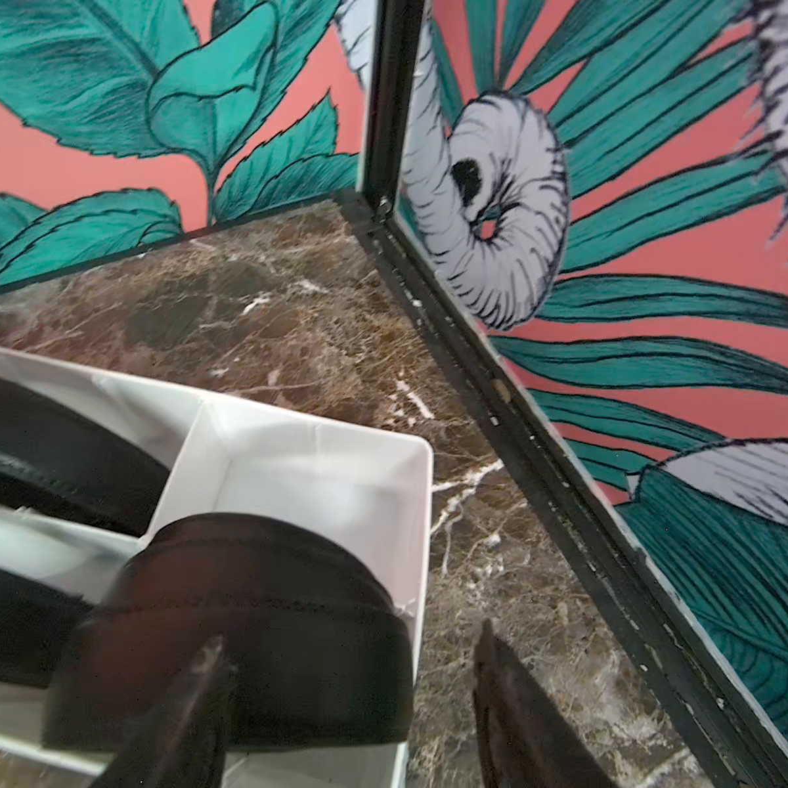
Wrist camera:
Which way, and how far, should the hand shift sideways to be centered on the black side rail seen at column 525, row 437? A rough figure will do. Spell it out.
Right: fourteen centimetres
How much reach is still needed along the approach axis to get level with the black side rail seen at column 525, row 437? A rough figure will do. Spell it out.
Twenty-four centimetres
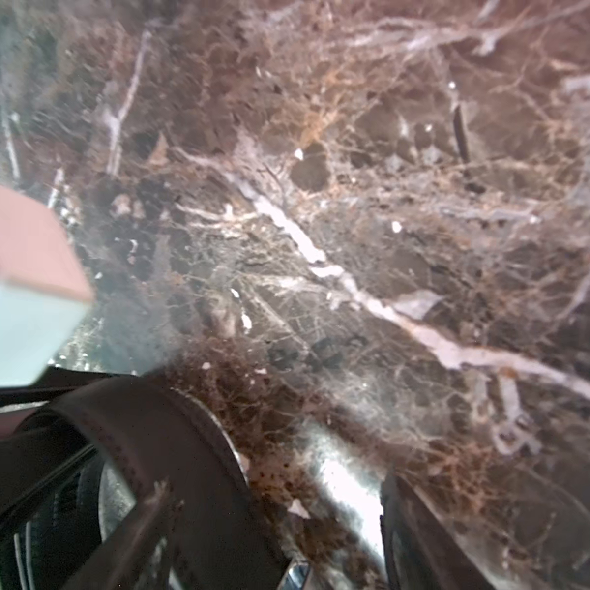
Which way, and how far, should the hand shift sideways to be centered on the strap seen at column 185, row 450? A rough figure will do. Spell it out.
Left: three centimetres
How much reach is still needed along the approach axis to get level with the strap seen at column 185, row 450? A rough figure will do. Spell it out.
Two centimetres
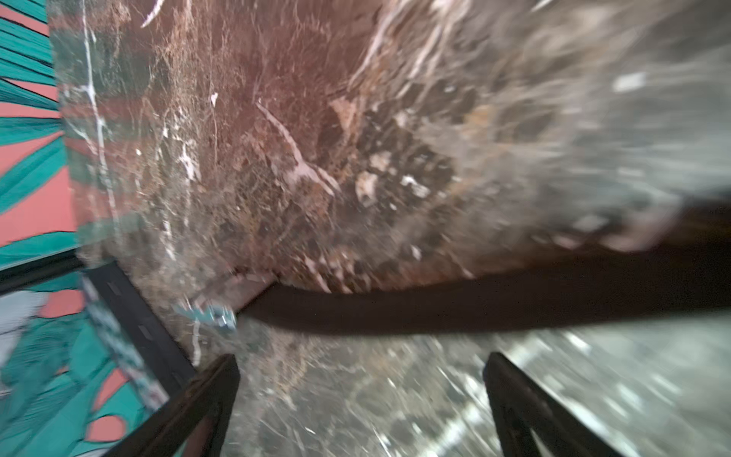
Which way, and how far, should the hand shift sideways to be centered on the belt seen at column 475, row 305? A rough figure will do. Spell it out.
Right: five centimetres
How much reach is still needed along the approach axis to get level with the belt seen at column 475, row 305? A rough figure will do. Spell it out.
Three centimetres
